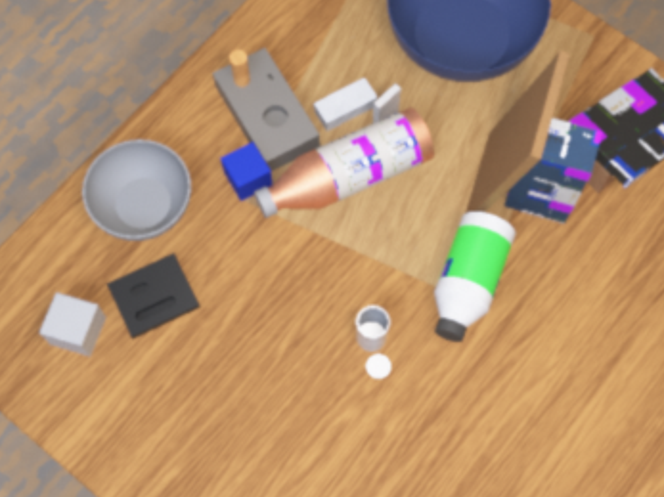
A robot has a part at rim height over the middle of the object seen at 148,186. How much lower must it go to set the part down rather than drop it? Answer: 3.8 centimetres
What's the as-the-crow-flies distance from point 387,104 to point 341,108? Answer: 5.5 centimetres
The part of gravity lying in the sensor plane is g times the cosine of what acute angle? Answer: 69°
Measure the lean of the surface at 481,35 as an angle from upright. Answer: 90°
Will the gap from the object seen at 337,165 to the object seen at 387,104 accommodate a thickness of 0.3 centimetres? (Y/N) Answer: Y
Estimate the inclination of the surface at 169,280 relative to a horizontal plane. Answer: 0°
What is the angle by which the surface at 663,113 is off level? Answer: 21°
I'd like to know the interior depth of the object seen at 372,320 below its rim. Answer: 4.9 centimetres
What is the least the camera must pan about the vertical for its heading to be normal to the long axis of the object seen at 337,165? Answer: 26°
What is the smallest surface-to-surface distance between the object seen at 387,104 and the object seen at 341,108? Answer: 1.4 centimetres
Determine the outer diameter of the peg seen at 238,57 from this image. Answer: 1.8 centimetres
